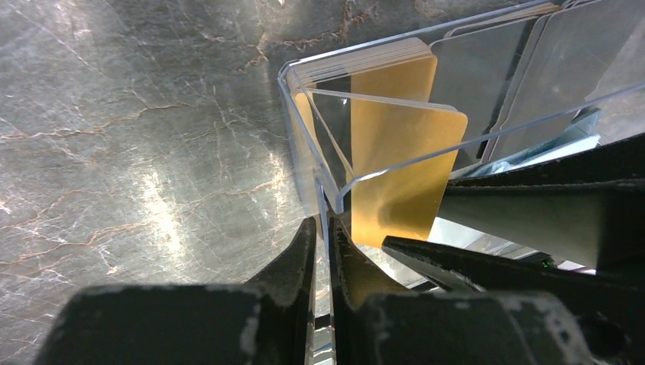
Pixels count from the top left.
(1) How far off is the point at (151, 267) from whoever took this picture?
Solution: 17.4 cm
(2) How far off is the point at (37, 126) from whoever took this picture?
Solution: 10.4 cm
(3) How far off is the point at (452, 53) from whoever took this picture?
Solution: 14.0 cm
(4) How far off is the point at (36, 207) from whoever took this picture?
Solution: 12.4 cm
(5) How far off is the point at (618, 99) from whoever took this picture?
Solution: 23.2 cm
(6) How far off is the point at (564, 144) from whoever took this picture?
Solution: 21.7 cm
